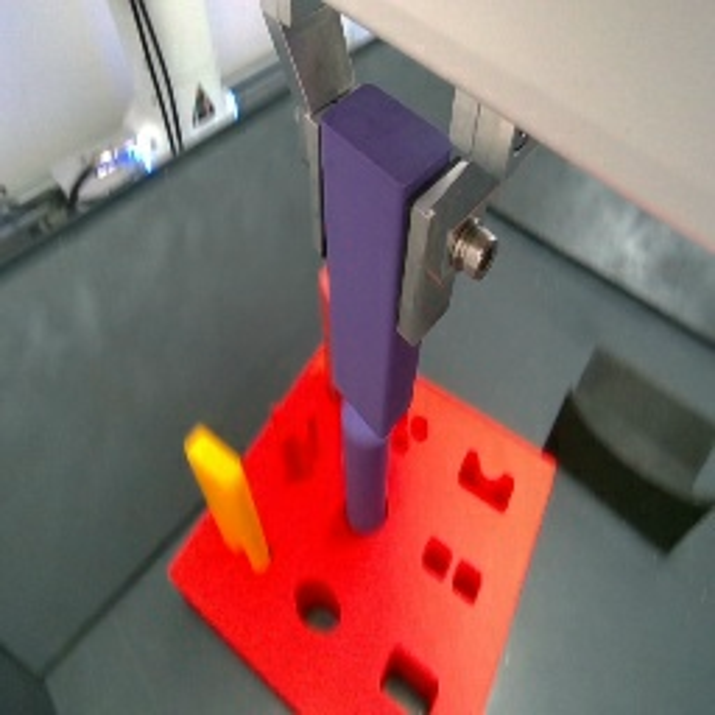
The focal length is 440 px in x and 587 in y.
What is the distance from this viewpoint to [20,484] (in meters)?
0.333

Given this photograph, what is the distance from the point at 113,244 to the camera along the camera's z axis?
0.373 meters

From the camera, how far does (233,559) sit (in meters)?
0.336

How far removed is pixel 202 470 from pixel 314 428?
11.2cm

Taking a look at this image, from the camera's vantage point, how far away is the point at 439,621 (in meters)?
0.312

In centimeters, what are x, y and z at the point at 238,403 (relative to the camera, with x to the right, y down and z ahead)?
(-10.9, 3.2, 43.2)

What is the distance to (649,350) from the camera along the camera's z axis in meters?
0.497

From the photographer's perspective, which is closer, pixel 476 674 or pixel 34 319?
pixel 476 674

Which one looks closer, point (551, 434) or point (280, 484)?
point (280, 484)

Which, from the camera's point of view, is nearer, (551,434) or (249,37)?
(551,434)

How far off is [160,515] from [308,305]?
21.1 centimetres

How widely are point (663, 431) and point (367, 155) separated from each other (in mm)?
441

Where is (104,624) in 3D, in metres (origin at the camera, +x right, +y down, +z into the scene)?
(-0.204, 0.165, 0.361)

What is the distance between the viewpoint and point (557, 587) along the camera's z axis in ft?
1.214

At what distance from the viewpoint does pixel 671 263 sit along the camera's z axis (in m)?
0.512

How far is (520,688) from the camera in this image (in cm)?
33.3

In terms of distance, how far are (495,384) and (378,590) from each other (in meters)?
0.234

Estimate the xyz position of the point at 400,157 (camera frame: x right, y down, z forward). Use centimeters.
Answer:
(1.4, -4.1, 11.7)

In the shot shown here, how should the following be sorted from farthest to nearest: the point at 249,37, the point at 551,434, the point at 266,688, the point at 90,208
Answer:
the point at 249,37 → the point at 551,434 → the point at 90,208 → the point at 266,688

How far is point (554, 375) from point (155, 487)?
16.43 inches

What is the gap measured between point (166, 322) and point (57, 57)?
21.98 inches

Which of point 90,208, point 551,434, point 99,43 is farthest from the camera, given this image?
point 99,43

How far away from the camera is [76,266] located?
1.175 ft
